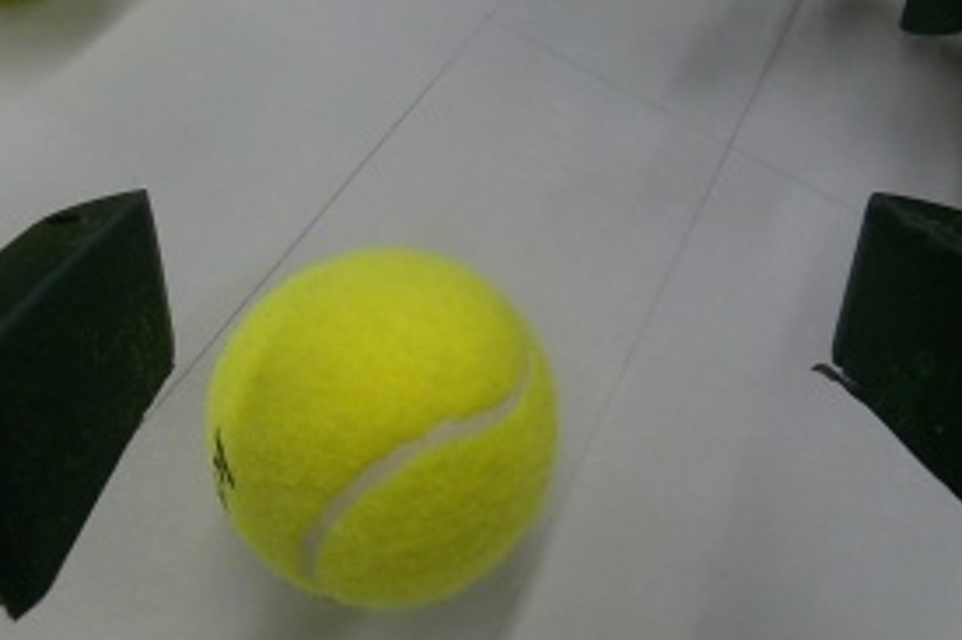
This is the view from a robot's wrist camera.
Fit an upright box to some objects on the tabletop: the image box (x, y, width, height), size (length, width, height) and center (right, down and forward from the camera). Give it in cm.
yellow tennis ball: [206, 248, 350, 361]; [5.7, 5.5, 6.5]; [-2.0, 2.6, 14.6] cm

